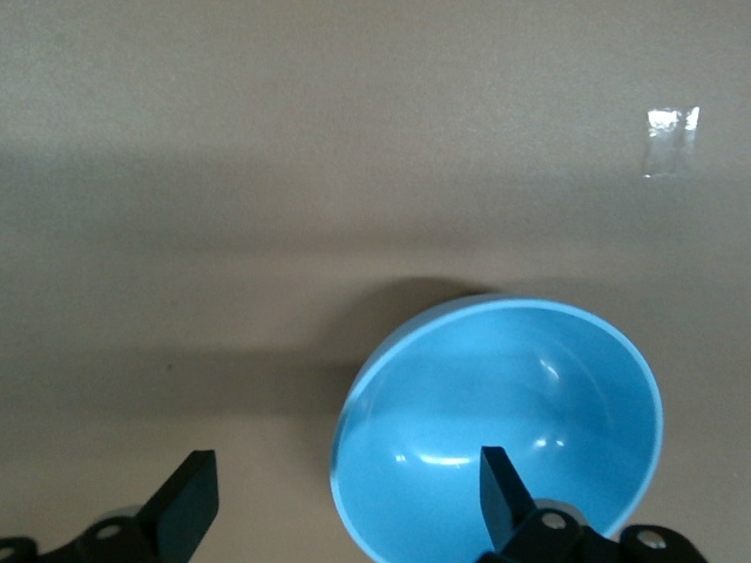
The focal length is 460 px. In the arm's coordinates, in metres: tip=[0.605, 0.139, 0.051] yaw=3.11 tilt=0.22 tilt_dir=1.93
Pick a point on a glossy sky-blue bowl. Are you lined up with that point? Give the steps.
Glossy sky-blue bowl: at (533, 378)
Where the gripper would land: (349, 425)
Gap right in the image ≈ 0.088 m
Gap up in the image ≈ 0.001 m
Image right, in the arm's axes = (cos(yaw), sin(yaw)) = (cos(3.11), sin(3.11)) = (-1.000, 0.032)
Image up, in the arm's axes = (-sin(yaw), cos(yaw)) = (-0.032, -1.000)
Move = gap right * image right + gap up * image up = 0.088 * (-1.000, 0.032) + 0.001 * (-0.032, -1.000) = (-0.088, 0.002) m
New position = tip + move = (0.605, 0.139) + (-0.088, 0.002) = (0.517, 0.141) m
Distance to move = sqrt((-0.088)^2 + 0.002^2) = 0.088 m
Lined up (within 0.02 m)? 0.088 >= 0.02, so no
